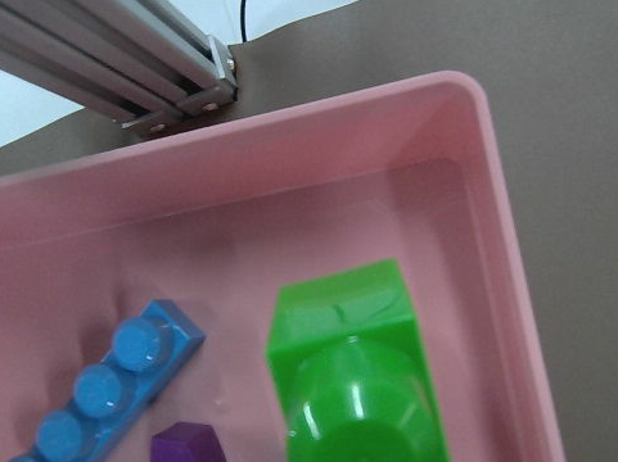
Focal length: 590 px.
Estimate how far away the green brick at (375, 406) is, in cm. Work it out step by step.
True size ~ 3.0 cm
Opposite edges: (287, 427), (435, 393)
Apparent size = sqrt((435 - 287)**2 + (427 - 393)**2) = 152 px
Depth = focal length * true size / apparent size = 590 * 3.0 / 152 = 11.6 cm
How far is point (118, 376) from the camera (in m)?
0.30
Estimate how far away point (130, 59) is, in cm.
26.3
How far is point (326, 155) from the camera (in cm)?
27.8
